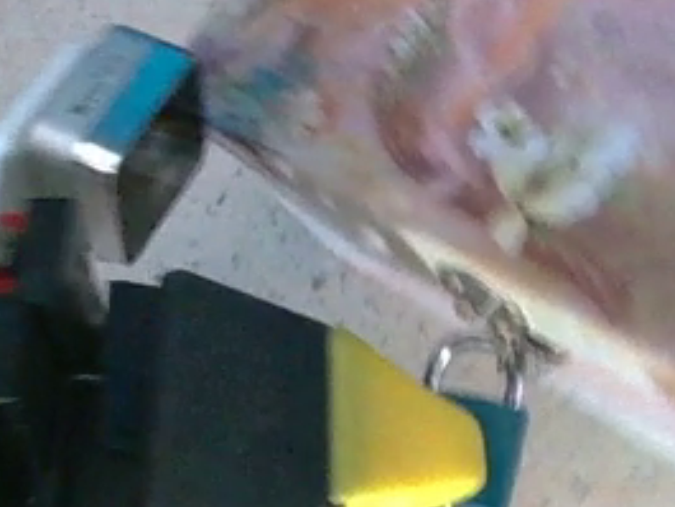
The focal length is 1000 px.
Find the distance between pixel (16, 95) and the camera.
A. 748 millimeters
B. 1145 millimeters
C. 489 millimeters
C. 489 millimeters
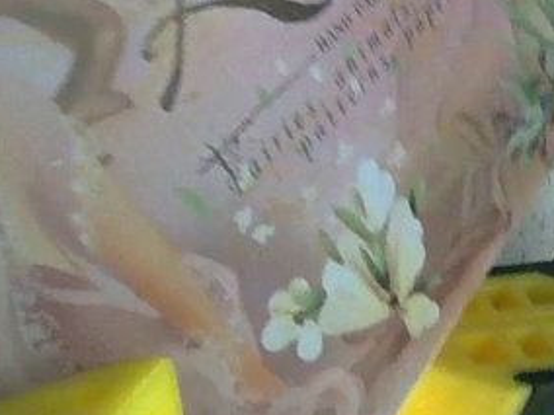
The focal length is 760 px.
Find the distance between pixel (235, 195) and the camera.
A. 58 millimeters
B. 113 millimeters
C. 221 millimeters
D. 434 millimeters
B. 113 millimeters
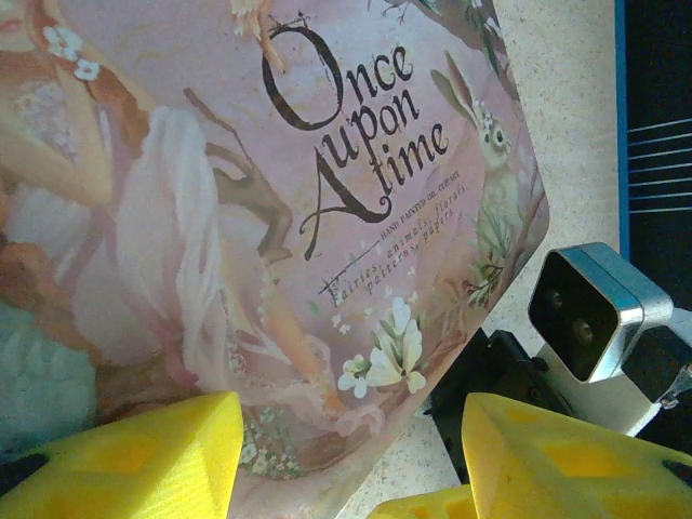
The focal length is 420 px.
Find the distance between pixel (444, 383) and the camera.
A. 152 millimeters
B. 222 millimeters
B. 222 millimeters
